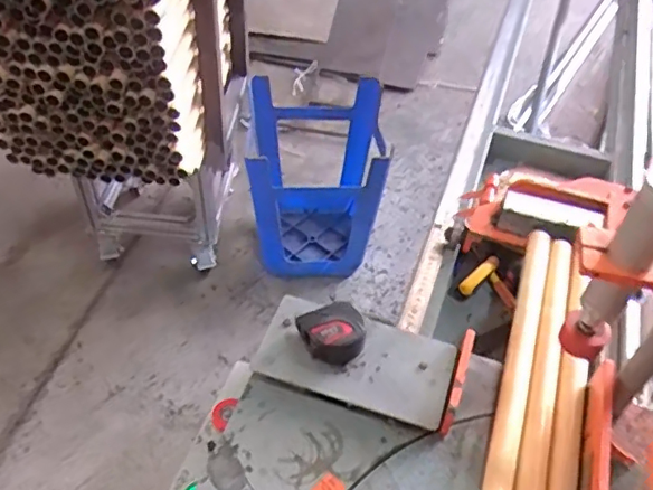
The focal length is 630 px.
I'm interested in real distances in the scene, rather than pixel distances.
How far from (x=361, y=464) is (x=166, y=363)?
91.4cm

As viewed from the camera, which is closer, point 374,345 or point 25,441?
point 374,345

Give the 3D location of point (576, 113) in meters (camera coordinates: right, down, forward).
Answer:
(0.840, -0.442, 2.128)

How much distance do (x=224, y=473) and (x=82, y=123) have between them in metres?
0.775

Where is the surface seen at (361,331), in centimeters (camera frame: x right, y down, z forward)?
(3.7, 9.0, 65.8)

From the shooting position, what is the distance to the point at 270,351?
67.0cm

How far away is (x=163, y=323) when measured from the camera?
151.6cm

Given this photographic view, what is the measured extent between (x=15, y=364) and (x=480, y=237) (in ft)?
3.560

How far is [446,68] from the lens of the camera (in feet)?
7.553

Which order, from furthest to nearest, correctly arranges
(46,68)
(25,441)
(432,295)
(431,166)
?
(431,166)
(25,441)
(46,68)
(432,295)

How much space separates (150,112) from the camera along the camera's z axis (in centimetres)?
111.2

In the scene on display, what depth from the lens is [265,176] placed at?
1388 mm

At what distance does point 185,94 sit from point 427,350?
0.761m

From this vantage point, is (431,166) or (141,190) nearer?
(141,190)

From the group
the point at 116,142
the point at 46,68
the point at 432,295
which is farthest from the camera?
the point at 116,142

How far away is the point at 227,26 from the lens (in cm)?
145.8

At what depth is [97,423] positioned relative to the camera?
1336 millimetres

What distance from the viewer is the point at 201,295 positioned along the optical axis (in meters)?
1.573

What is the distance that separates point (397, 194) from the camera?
1.885m

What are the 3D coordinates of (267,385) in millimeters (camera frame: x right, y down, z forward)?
(-62, 149, 672)

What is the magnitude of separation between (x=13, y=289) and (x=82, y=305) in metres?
0.158

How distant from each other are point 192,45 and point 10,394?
2.782ft

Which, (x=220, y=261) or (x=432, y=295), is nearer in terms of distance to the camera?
(x=432, y=295)
